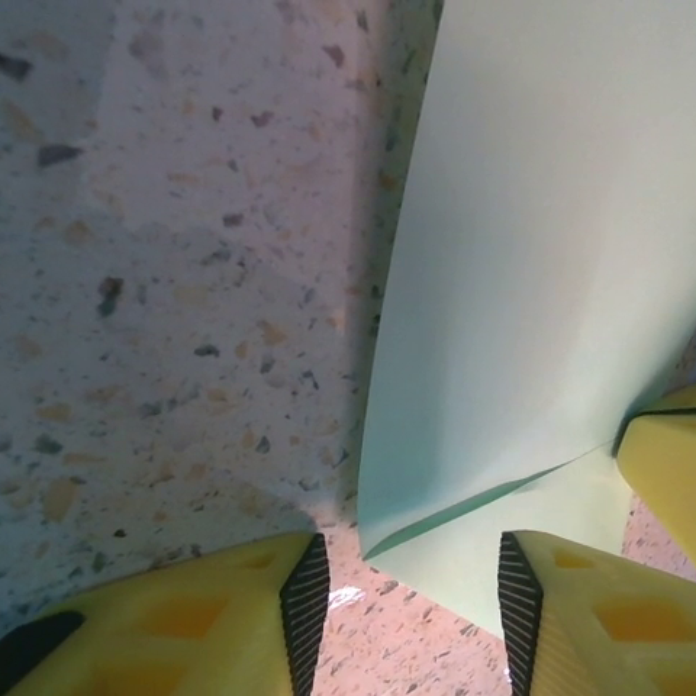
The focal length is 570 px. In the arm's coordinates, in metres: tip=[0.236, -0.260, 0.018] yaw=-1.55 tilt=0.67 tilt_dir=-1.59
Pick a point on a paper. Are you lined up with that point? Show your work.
Paper: pixel (602, 138)
Spot straight below the gripper: (386, 528)
Offset right in the picture ≈ 0.044 m
Offset up in the picture ≈ 0.060 m
Picture right, in the arm's axes = (cos(yaw), sin(yaw)) = (cos(-1.55), sin(-1.55)) = (0.021, -1.000)
Picture up, in the arm's axes = (-sin(yaw), cos(yaw)) = (1.000, 0.021)
Move = offset right × picture right + offset up × picture up = 0.044 × (0.021, -1.000) + 0.060 × (1.000, 0.021) = (0.061, -0.043) m
Target = tip + move = (0.236, -0.260) + (0.061, -0.043) = (0.297, -0.303) m
Length of the move = √(0.061² + (-0.043)²) = 0.075 m
Lined up (within 0.02 m)? 0.075 ≥ 0.02, so no
